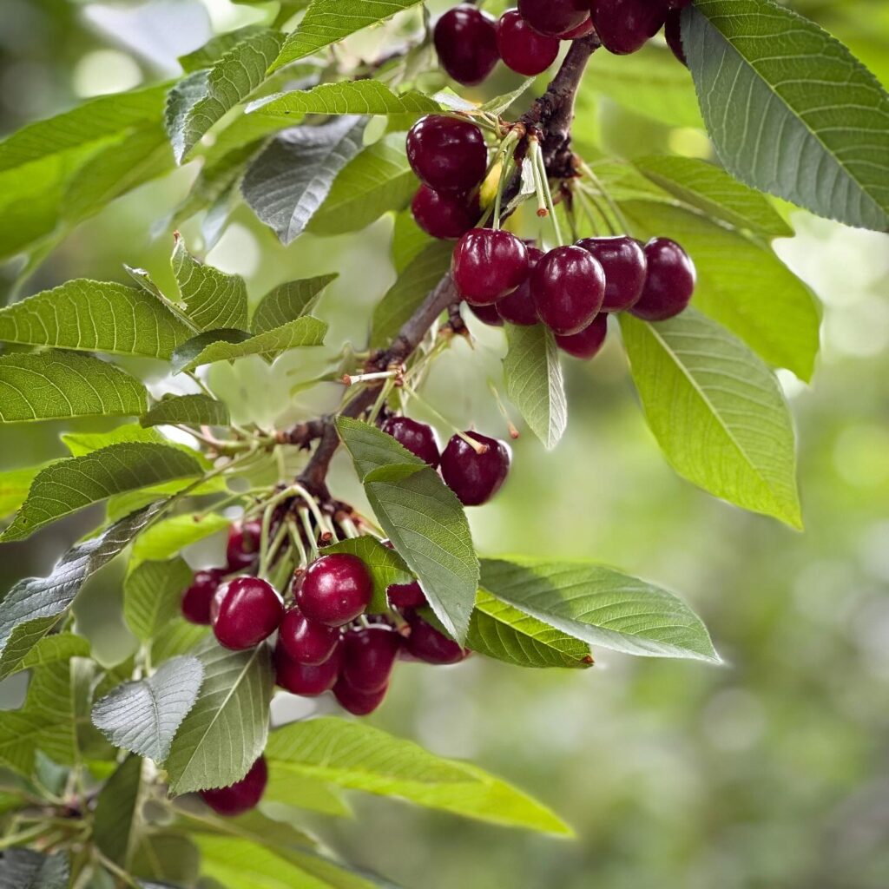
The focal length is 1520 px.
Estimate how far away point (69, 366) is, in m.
0.404
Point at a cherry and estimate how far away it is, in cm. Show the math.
Position in the image: (567, 289)
Edges: (566, 334), (569, 247)
Apparent size = √((569 - 566)² + (334 - 247)²) = 87 px
Real size ≈ 2.3 cm
Distance from the camera = focal length × real size / apparent size = 1520 × 2.3 / 87 = 40.2 cm
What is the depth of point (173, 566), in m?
0.469
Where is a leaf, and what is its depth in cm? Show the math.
Position in the image: (402, 773)
Edges: (271, 734), (569, 829)
Apparent size = √((569 - 271)² + (829 - 734)²) = 313 px
Real size ≈ 10.0 cm
Distance from the camera = focal length × real size / apparent size = 1520 × 10.0 / 313 = 48.6 cm
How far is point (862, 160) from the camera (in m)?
0.350
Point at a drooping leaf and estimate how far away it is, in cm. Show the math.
Position in the image: (716, 411)
Edges: (631, 316), (799, 527)
Apparent size = √((799 - 631)² + (527 - 316)²) = 270 px
Real size ≈ 8.4 cm
Distance from the camera = focal length × real size / apparent size = 1520 × 8.4 / 270 = 47.3 cm
